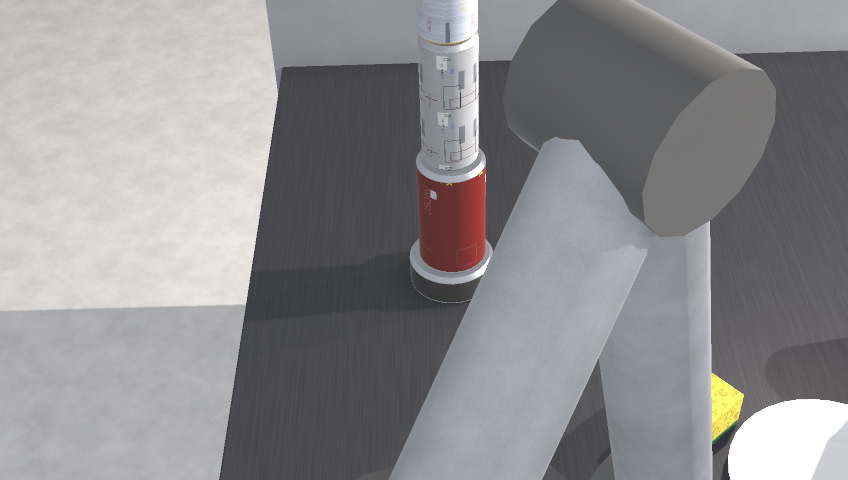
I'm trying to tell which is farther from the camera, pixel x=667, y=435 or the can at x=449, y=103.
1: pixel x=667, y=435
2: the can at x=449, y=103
2: the can at x=449, y=103

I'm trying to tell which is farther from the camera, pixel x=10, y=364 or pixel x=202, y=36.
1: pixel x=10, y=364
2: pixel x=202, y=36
2: pixel x=202, y=36

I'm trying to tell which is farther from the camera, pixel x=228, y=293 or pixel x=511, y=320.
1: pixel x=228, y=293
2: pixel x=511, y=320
1: pixel x=228, y=293

